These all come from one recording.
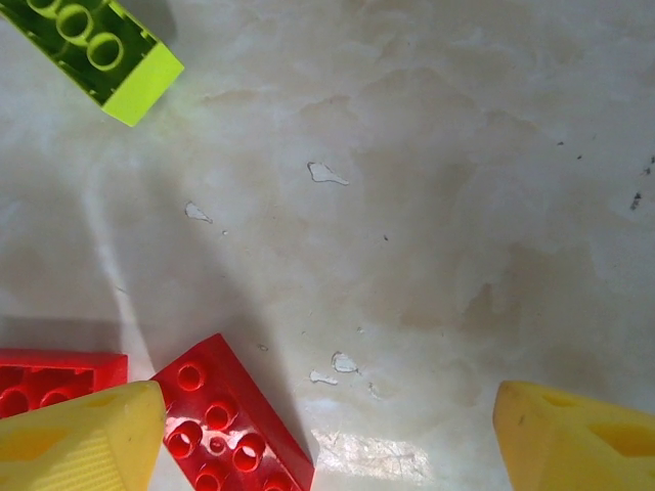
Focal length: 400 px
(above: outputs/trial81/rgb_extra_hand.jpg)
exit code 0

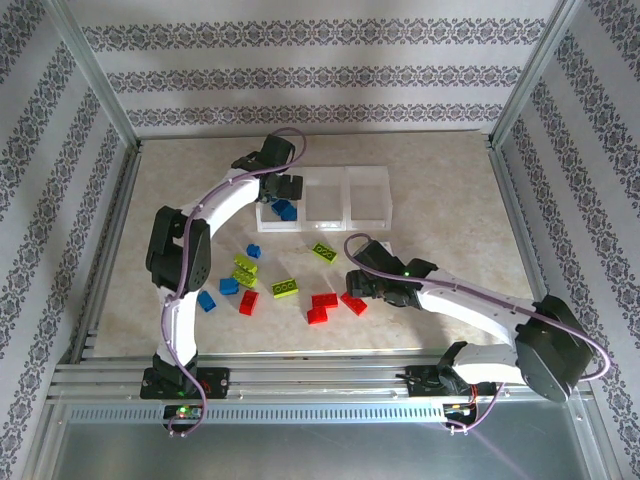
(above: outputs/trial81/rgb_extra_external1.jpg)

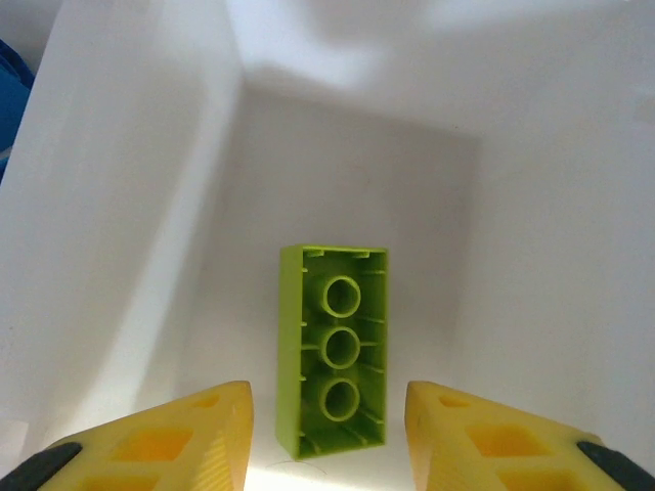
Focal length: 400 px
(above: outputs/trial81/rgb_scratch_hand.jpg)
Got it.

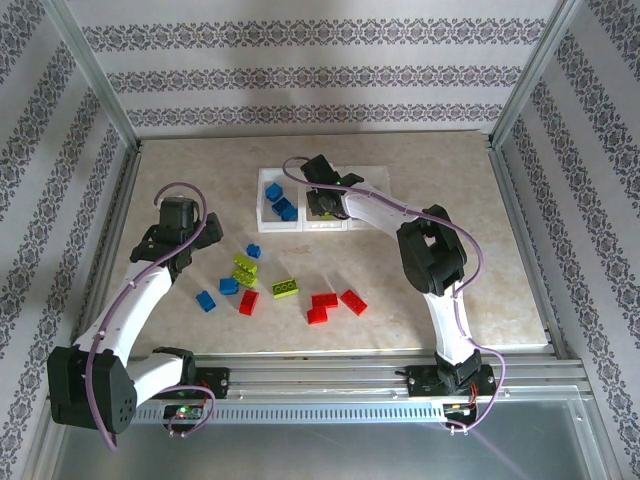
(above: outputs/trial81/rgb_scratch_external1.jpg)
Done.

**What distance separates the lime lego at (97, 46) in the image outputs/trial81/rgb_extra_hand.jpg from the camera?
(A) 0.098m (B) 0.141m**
(B) 0.141m

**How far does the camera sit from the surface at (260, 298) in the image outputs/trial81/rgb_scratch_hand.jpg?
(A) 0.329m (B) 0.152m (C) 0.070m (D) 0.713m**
(B) 0.152m

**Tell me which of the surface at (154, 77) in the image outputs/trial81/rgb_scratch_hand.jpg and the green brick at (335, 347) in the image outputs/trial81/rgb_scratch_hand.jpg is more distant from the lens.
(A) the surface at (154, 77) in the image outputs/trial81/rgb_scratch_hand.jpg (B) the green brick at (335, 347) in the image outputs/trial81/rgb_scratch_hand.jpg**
(B) the green brick at (335, 347) in the image outputs/trial81/rgb_scratch_hand.jpg

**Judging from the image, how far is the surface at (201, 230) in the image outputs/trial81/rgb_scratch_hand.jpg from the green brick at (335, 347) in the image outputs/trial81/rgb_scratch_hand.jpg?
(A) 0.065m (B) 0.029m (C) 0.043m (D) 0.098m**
(A) 0.065m

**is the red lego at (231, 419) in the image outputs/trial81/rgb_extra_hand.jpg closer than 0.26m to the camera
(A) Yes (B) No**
(A) Yes

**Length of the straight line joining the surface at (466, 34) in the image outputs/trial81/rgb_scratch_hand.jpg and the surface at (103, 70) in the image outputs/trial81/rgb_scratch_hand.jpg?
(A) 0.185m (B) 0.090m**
(B) 0.090m

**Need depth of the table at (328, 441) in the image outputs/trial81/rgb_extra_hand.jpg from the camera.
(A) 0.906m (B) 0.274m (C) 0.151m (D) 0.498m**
(C) 0.151m

